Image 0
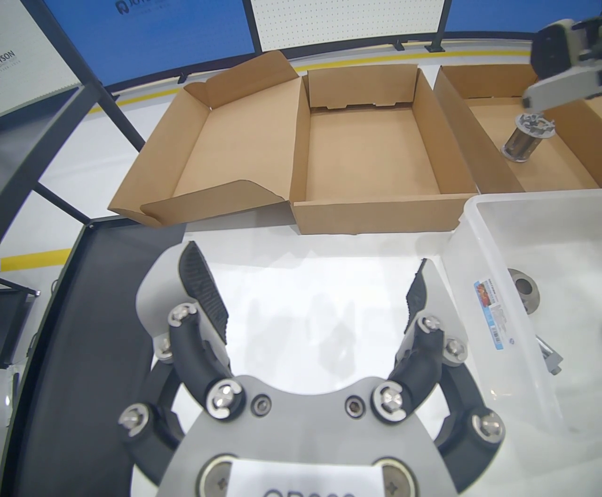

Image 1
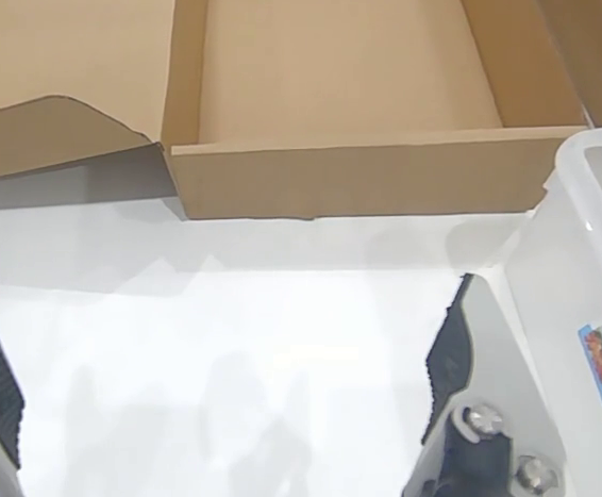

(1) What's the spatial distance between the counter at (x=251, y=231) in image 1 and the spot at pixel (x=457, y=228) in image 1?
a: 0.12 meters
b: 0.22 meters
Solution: a
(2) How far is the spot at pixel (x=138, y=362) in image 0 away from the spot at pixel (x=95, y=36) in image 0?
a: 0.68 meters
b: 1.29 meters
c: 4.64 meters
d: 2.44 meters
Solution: d
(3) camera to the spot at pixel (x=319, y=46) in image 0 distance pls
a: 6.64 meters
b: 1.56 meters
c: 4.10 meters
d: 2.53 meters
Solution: b
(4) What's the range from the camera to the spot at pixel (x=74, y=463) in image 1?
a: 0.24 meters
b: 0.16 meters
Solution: a
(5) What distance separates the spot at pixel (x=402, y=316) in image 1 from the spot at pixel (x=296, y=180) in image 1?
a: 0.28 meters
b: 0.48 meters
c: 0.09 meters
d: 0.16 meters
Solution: c
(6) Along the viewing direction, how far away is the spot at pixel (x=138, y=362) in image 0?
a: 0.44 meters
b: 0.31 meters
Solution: a
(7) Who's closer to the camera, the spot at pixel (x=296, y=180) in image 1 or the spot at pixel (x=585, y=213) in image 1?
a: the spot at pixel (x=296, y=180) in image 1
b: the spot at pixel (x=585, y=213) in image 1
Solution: b
